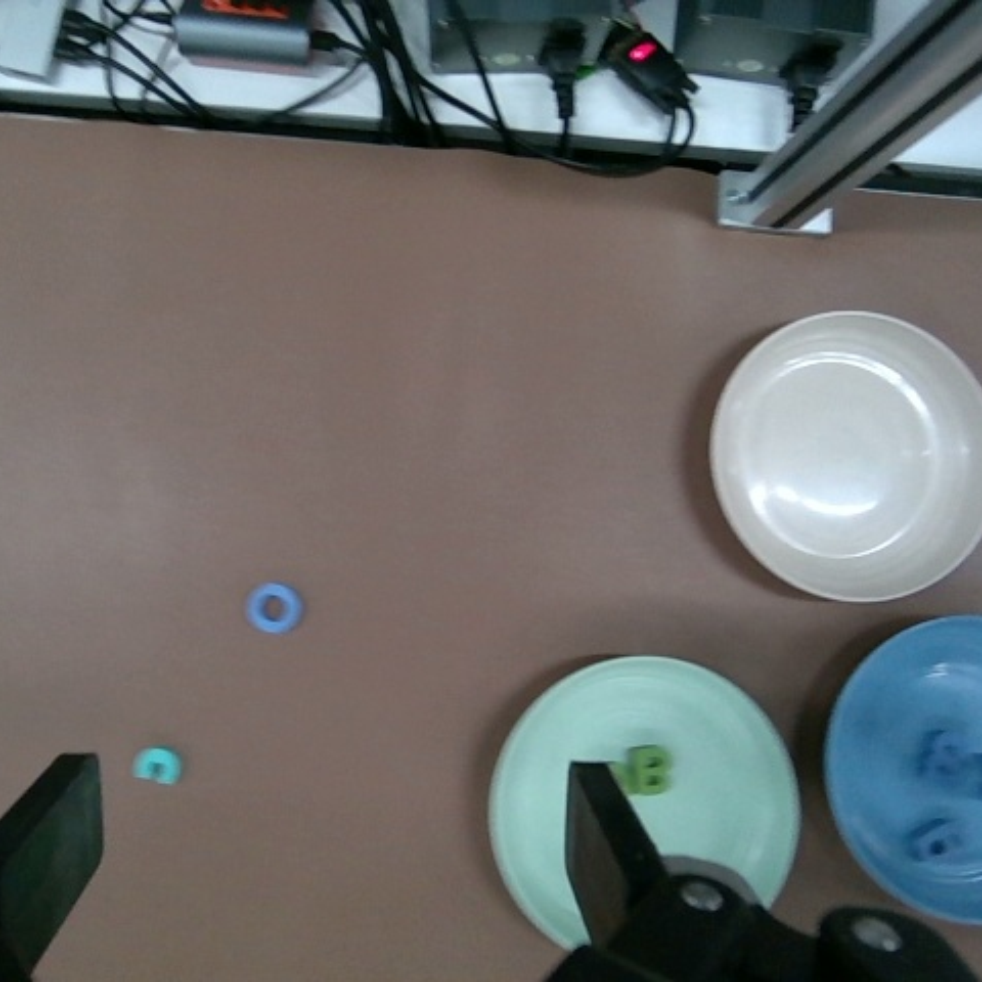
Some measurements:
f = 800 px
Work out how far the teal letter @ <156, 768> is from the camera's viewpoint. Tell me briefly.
Roughly 0.520 m from the viewpoint.

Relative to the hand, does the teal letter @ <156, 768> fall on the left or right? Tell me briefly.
Left, no doubt.

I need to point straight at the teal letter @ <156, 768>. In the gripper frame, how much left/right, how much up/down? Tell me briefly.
The gripper should go 0.141 m left and 0.145 m down.

